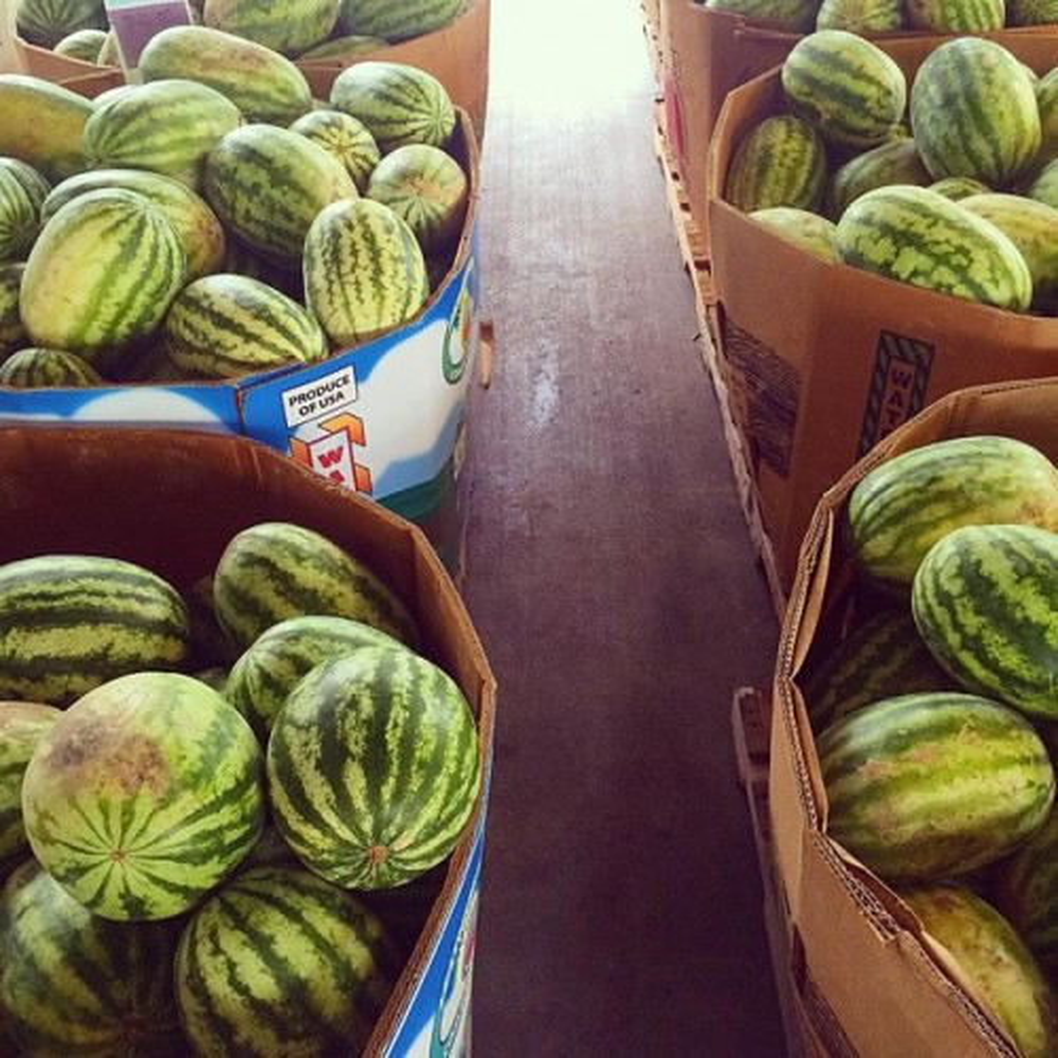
**Question:** Could you tell me the width of the striped watermelon at 144,796, in metres?
**Answer:** 0.25 metres.

**Question:** What's the range from the camera to the striped watermelon at 144,796, in metres?
**Answer:** 1.76 metres.

